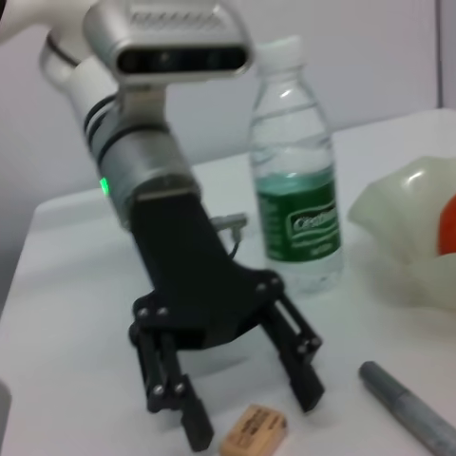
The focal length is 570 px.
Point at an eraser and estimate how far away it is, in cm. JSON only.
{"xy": [255, 430], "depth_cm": 28.8}
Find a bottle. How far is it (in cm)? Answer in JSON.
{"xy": [295, 190], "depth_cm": 39.2}
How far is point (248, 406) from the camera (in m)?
0.324
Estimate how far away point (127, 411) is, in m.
0.337
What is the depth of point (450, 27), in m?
0.786
